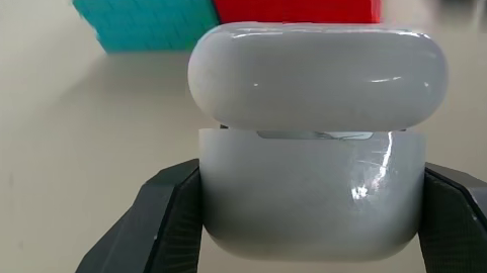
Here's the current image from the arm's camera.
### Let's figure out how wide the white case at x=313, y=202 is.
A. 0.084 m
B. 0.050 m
B

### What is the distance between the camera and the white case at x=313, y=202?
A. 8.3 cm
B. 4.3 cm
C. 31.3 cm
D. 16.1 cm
A

